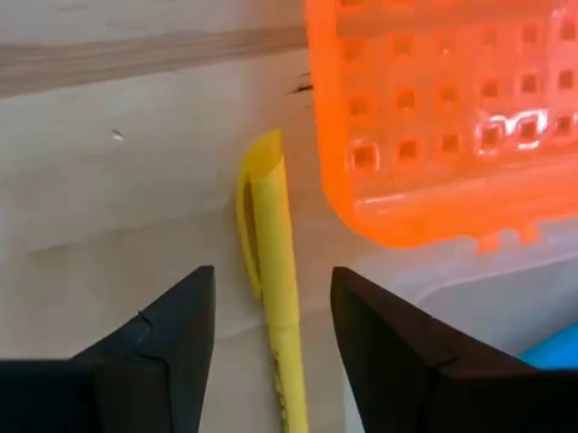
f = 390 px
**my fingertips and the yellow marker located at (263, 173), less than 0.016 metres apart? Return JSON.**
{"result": false}

